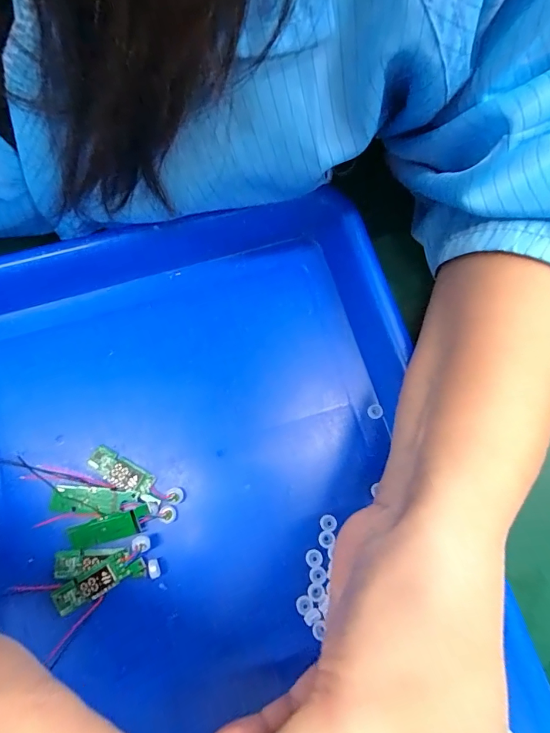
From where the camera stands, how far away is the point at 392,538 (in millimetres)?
127

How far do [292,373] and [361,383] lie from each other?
0.133 feet

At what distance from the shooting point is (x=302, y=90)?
0.15 metres

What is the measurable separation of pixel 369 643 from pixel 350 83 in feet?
0.59

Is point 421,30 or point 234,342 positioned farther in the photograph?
point 234,342

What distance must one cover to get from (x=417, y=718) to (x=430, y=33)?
0.625 ft

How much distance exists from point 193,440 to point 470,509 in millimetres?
157

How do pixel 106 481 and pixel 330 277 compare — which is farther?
pixel 330 277

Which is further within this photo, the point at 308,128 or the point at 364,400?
the point at 364,400

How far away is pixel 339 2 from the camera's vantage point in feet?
0.43

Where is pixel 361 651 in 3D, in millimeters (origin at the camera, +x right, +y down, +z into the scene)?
(23, 75, 108)

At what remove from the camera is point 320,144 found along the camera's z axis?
0.17 meters

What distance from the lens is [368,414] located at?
0.22 m

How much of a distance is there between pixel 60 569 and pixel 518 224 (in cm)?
25.5

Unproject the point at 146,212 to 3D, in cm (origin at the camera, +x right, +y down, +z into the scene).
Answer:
(-6.2, -7.4, 19.8)

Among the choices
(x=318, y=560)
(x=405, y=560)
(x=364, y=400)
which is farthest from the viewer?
(x=364, y=400)

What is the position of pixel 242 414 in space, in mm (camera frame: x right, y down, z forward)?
(-19, 28, 242)

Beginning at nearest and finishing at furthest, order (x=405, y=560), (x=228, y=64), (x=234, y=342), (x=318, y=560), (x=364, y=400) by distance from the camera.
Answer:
1. (x=405, y=560)
2. (x=228, y=64)
3. (x=318, y=560)
4. (x=364, y=400)
5. (x=234, y=342)

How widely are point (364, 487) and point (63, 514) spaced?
150 millimetres

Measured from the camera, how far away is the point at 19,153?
16.6 centimetres

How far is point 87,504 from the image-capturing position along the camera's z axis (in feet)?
0.66

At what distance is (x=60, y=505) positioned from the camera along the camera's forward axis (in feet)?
0.66

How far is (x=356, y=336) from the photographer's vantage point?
0.22 meters
